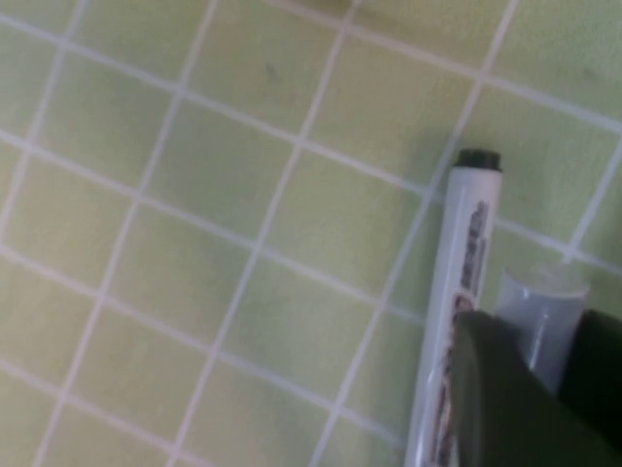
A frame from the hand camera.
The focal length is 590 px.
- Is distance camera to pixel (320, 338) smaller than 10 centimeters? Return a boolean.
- false
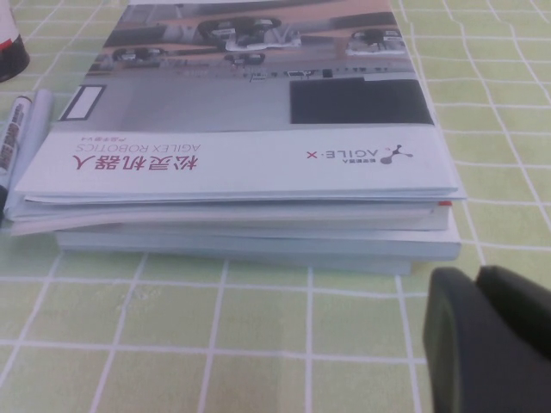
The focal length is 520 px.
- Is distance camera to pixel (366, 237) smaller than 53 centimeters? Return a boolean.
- true
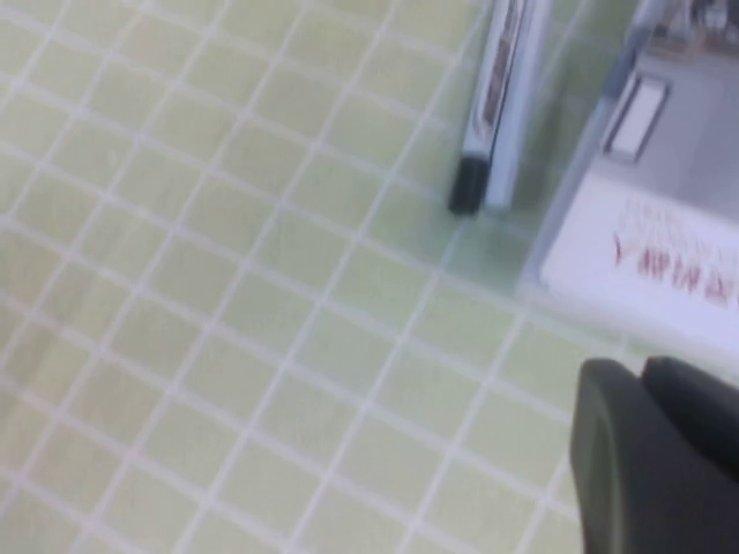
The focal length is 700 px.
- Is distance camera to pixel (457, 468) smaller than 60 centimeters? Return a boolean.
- true
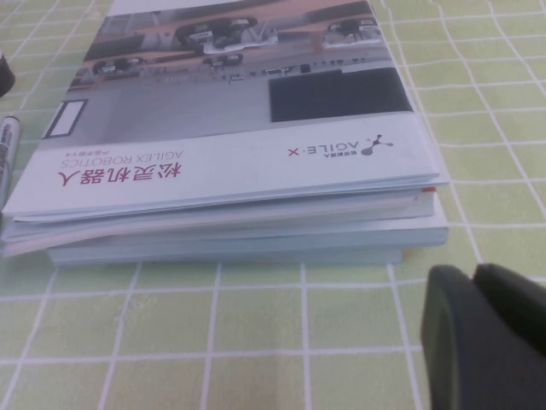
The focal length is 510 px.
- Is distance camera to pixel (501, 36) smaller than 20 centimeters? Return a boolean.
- false
